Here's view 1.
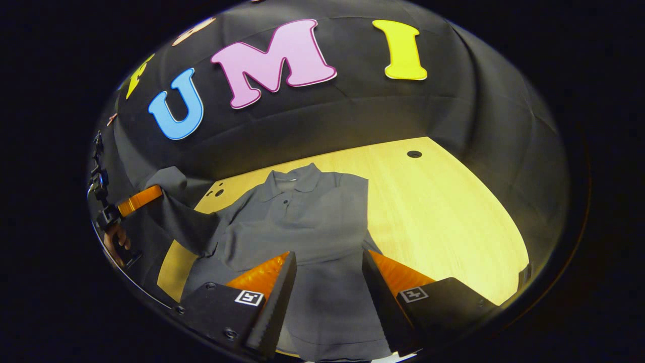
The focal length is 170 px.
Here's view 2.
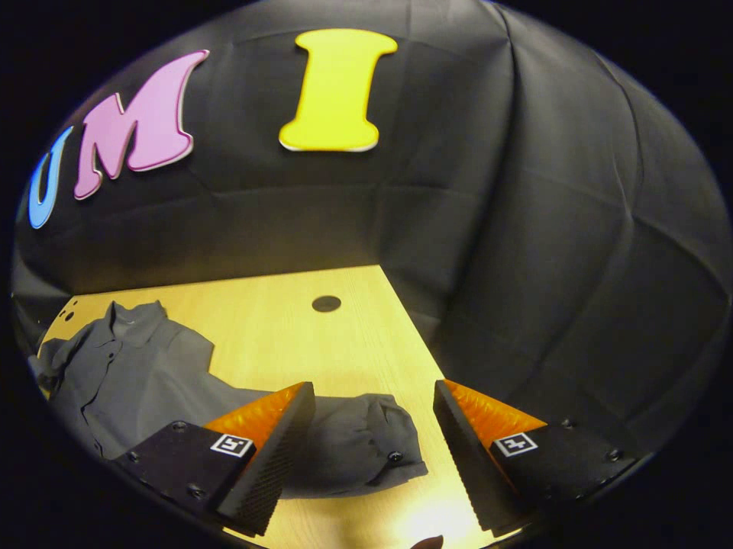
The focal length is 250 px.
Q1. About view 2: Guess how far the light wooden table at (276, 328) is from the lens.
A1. It's roughly 36.6 centimeters from the lens.

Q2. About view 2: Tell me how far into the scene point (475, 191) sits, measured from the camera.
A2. It's 45.2 centimeters away.

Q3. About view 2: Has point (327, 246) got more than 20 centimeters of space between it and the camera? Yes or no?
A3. yes

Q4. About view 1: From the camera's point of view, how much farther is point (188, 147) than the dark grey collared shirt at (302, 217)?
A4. 13.3 centimeters behind.

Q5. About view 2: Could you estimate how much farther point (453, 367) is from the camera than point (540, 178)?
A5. Roughly 20.5 centimeters farther from the camera.

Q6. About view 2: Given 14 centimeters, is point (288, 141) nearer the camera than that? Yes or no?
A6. no

